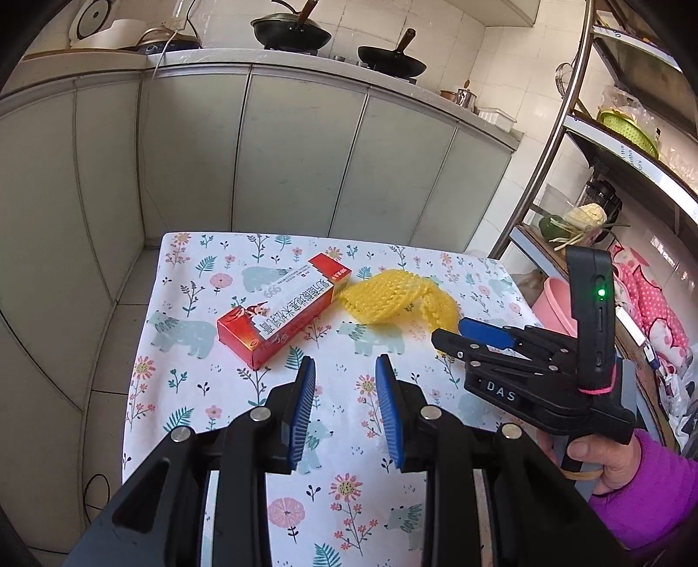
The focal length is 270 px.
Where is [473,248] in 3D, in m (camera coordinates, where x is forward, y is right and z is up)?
(1.308, 0.671, 0.257)

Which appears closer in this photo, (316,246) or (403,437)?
(403,437)

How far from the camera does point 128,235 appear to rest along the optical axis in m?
0.684

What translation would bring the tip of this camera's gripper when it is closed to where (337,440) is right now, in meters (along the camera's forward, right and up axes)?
(0.037, -0.007, -0.065)

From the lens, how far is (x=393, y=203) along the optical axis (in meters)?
1.060

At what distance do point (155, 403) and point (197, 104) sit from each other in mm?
878

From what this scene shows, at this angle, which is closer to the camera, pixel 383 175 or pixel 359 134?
pixel 359 134

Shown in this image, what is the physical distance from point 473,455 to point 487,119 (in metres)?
1.344

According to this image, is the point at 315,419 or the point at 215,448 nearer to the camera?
the point at 215,448

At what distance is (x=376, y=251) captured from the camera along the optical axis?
33.9 centimetres

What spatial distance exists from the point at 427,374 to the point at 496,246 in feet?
2.175

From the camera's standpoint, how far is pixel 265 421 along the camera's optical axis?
2.92 inches

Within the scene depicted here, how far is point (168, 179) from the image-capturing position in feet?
2.371

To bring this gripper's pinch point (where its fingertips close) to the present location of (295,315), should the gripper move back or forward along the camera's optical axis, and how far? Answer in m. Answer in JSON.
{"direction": "forward", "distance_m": 0.079}

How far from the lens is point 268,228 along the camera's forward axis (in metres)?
1.003

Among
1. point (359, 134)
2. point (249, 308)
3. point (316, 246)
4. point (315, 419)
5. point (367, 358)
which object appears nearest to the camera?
point (315, 419)

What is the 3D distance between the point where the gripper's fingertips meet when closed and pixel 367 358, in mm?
100

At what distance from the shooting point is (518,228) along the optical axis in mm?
639

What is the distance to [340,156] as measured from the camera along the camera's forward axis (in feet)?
2.841

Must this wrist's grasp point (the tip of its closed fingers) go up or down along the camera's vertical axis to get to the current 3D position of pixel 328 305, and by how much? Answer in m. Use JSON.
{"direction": "up", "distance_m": 0.027}

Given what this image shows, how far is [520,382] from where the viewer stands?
0.414 feet

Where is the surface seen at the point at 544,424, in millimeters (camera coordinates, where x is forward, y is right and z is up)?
(110, 113, -73)

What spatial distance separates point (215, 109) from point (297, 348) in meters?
0.841

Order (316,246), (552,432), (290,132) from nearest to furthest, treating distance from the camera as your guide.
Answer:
(552,432)
(316,246)
(290,132)

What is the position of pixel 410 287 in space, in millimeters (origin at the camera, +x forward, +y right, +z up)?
(247, 59, 9)

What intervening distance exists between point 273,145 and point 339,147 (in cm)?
23.1

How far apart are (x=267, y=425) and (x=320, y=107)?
3.034 ft
